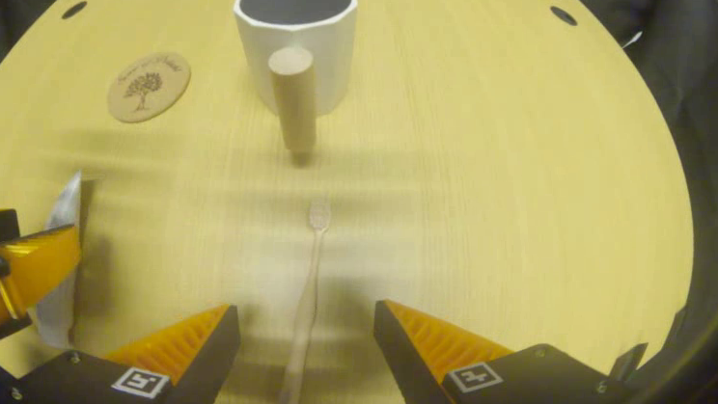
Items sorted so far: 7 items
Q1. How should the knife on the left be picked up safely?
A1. By the handle, away from the blade

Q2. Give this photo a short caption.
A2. Robot gripper above a round tabletop

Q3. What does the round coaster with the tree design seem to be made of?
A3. It looks like it is made of wood or cork.

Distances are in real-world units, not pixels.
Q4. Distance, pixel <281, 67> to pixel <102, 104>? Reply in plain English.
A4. The distance from pixel <281, 67> to pixel <102, 104> is 9 in.

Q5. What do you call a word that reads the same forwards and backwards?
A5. A palindrome

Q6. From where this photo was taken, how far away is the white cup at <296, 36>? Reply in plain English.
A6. The camera sees the white cup at <296, 36> at a depth of 6 in.

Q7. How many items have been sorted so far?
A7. 7 items

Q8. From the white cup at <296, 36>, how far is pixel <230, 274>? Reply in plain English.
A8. The white cup at <296, 36> and pixel <230, 274> sit about 7 in from each other.

